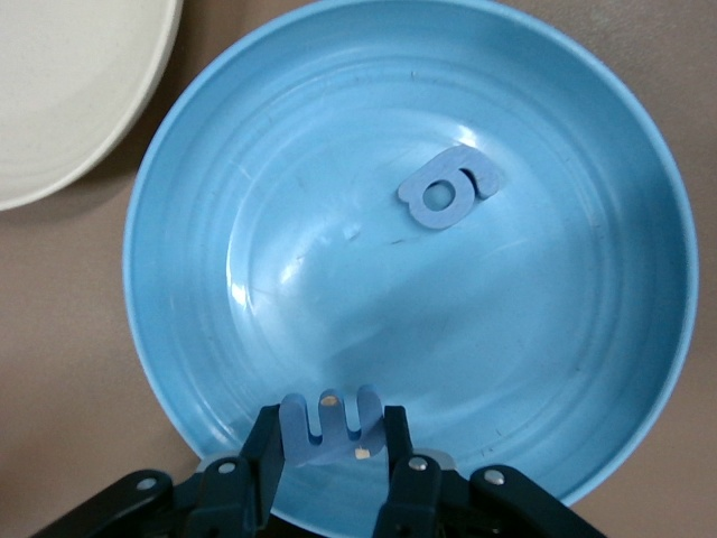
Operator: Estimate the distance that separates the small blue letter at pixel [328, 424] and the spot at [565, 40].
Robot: roughly 142 mm
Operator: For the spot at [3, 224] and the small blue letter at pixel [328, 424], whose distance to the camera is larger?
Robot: the spot at [3, 224]
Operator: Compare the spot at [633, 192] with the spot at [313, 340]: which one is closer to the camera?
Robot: the spot at [633, 192]
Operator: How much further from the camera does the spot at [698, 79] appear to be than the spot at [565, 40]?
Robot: roughly 20 mm
